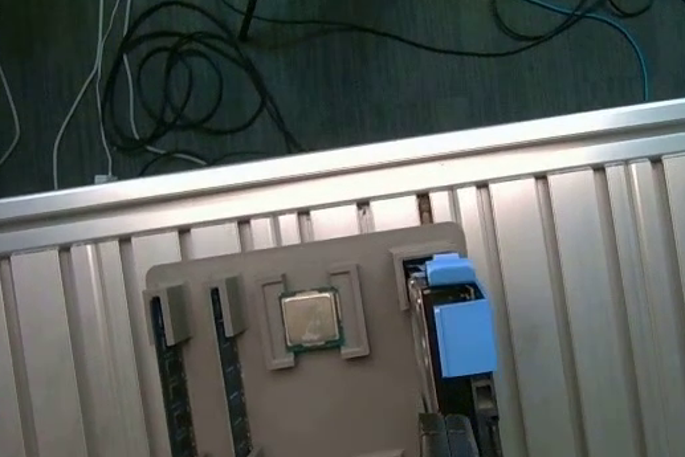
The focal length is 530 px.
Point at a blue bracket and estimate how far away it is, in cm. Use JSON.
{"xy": [463, 323], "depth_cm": 18.8}
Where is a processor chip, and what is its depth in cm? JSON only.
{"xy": [310, 313], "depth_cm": 32.5}
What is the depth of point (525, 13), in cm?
121.1
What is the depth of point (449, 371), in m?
0.19
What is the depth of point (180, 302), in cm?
32.6
